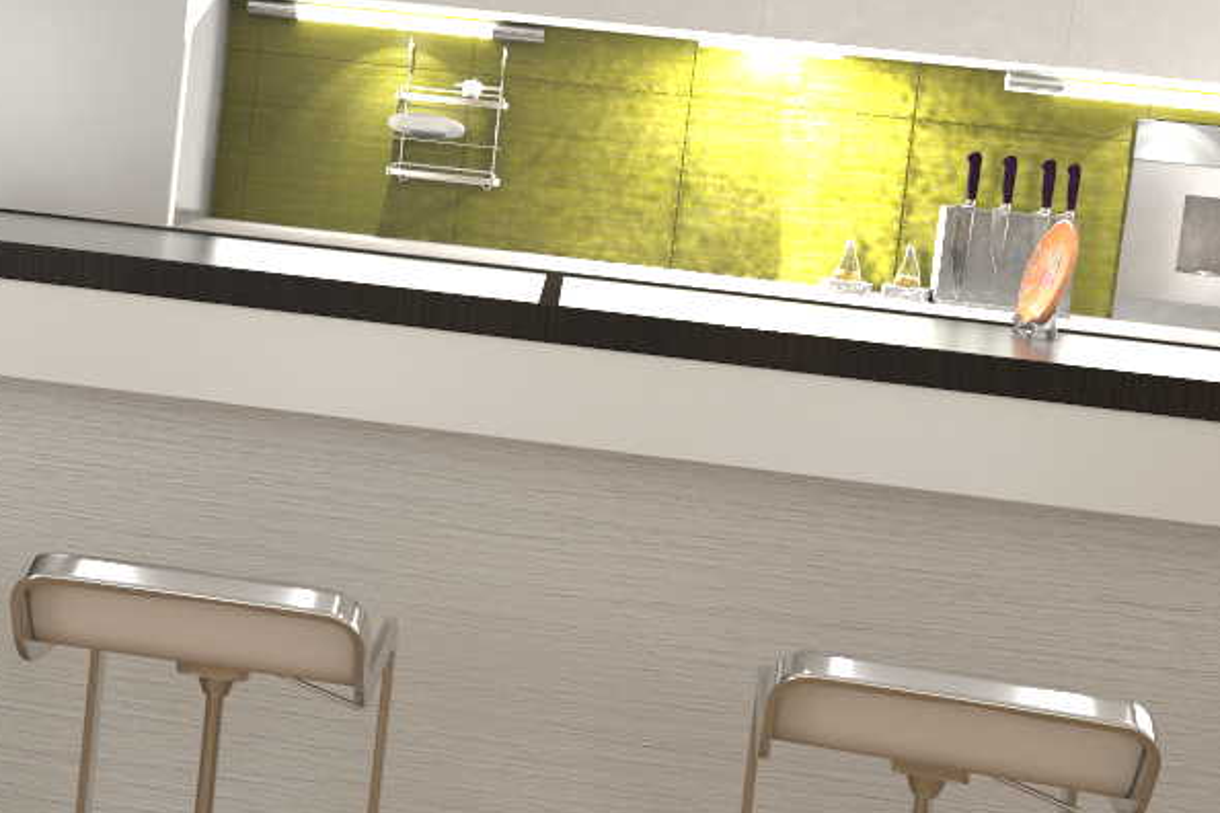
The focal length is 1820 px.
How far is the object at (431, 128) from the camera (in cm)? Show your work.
Edge pixels: (389, 123), (465, 130)
Actual size ≈ 18.1 cm
Size in pixels = √((465 - 389)² + (130 - 123)²) = 76 px
Depth = focal length × actual size / size in pixels = 1820 × 18.1 / 76 = 433.4 cm
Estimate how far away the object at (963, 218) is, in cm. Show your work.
Edge pixels: (971, 152), (954, 303)
Actual size ≈ 34.2 cm
Size in pixels = √((971 - 954)² + (303 - 152)²) = 152 px
Depth = focal length × actual size / size in pixels = 1820 × 34.2 / 152 = 409.5 cm
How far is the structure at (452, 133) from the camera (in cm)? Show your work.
Edge pixels: (413, 39), (413, 181)
Actual size ≈ 33.6 cm
Size in pixels = 181 - 39 = 142 px
Depth = focal length × actual size / size in pixels = 1820 × 33.6 / 142 = 430.6 cm
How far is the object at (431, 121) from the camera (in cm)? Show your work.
Edge pixels: (389, 123), (461, 123)
Actual size ≈ 17.2 cm
Size in pixels = 461 - 389 = 72 px
Depth = focal length × actual size / size in pixels = 1820 × 17.2 / 72 = 434.8 cm
